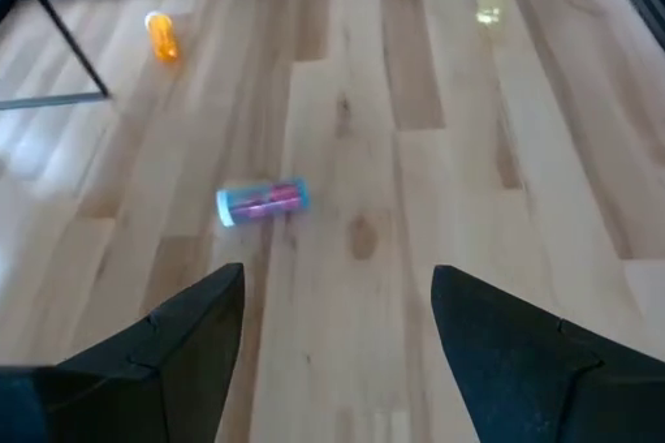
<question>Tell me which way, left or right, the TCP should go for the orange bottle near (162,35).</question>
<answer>left</answer>
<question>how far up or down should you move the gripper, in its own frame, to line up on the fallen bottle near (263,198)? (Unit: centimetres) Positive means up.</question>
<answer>-4.0</answer>
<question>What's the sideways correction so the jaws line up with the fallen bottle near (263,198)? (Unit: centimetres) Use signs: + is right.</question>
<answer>-4.3</answer>
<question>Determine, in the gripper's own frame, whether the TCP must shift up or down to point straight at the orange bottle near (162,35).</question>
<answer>up</answer>
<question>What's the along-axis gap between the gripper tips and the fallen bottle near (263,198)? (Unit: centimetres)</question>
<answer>19.5</answer>
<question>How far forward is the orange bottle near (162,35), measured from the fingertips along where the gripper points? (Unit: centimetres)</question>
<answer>39.1</answer>
